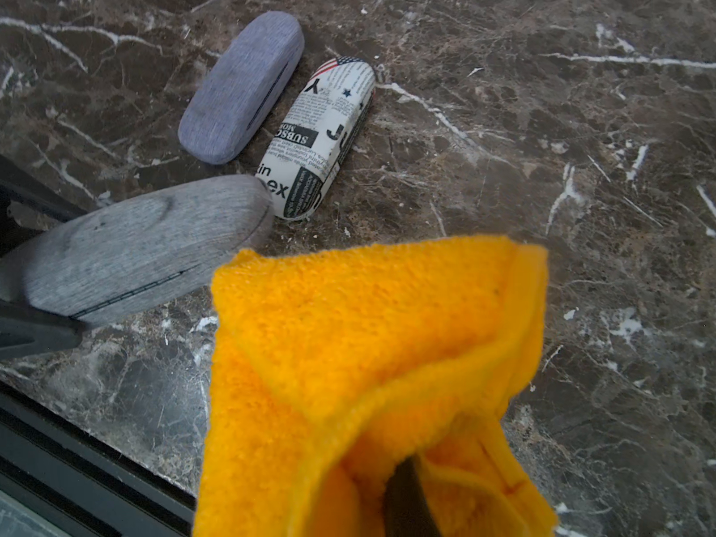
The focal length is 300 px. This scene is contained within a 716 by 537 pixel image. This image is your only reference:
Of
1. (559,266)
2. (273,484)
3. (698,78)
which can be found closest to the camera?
(273,484)

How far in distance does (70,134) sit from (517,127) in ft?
1.509

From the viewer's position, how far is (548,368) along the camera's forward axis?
0.812 feet

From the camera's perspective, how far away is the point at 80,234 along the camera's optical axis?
150 mm

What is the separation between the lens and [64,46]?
34.4 centimetres

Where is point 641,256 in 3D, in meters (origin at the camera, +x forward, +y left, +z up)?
(0.259, -0.249, 0.010)

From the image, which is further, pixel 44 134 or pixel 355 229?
pixel 44 134

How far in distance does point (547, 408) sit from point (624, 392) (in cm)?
6.4

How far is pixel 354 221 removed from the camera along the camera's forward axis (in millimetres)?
282

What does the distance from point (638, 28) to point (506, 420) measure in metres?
0.387

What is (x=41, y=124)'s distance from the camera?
1.071 feet

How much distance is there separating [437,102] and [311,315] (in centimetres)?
29.2

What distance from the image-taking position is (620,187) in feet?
0.891

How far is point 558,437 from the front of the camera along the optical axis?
238 mm

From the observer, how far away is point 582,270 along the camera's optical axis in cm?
26.0

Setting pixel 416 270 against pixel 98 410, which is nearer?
pixel 416 270

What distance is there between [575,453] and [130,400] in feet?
1.226

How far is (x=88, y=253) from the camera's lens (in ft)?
0.462

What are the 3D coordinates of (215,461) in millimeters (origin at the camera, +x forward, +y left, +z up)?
(81, 38, -48)

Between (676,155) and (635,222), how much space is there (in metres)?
0.076

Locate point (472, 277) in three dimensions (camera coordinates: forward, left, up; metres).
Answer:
(0.082, -0.031, -0.002)

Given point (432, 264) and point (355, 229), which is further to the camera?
point (355, 229)

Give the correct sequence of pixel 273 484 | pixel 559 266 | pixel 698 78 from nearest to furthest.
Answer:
pixel 273 484 → pixel 559 266 → pixel 698 78
